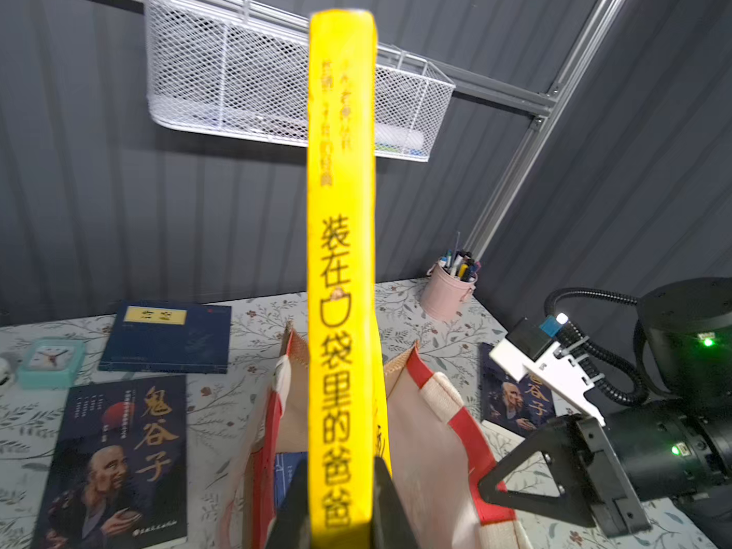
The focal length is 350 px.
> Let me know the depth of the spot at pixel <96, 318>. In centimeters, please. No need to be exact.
55
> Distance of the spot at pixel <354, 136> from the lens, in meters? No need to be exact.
0.07
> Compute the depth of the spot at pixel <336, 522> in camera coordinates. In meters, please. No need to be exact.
0.06
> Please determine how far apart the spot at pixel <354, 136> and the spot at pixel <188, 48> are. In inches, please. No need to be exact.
16
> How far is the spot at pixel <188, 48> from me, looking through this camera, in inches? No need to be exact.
14
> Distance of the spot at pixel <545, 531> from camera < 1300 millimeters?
Yes.
